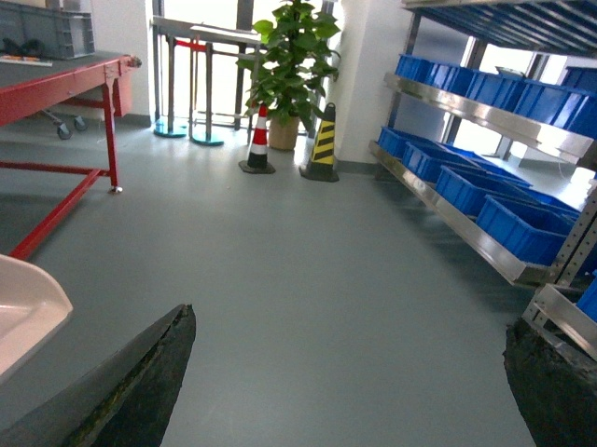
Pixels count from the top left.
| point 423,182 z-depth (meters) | 2.41 |
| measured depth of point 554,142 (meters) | 1.48 |
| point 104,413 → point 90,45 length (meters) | 2.68 |
